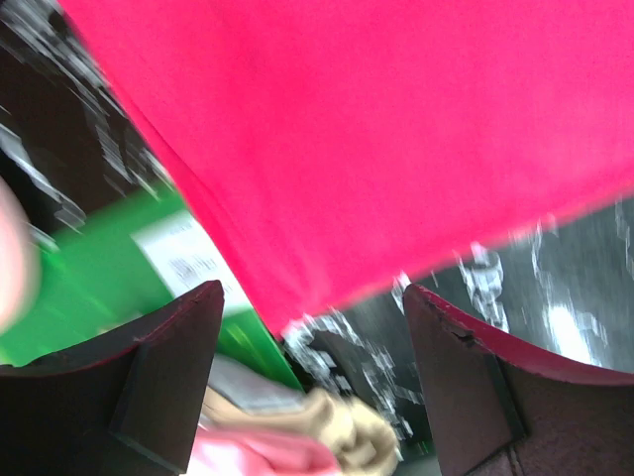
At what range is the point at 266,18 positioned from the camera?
0.212m

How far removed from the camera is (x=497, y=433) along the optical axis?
2.91 inches

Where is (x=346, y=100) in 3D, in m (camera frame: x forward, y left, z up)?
(0.225, -0.016, 0.082)

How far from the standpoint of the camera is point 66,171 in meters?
0.260

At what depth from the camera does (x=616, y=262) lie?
9.83 inches

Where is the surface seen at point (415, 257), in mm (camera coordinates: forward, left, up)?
(259, -65, -11)

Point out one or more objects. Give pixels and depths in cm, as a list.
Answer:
- white label [190, 256]: 26.2 cm

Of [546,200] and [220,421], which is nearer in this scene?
[546,200]

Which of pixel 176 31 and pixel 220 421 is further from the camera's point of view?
pixel 220 421

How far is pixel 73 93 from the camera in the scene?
0.786 ft

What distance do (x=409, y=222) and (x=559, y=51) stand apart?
123 mm

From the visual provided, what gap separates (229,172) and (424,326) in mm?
170

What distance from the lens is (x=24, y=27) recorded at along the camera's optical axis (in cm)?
22.8

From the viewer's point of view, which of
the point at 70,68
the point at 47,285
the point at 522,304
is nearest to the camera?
the point at 70,68

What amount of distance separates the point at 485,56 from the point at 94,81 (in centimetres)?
23.1

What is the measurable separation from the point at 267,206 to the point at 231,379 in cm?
12.0

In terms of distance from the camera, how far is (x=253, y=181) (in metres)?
0.249

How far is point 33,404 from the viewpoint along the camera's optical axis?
1.98 inches
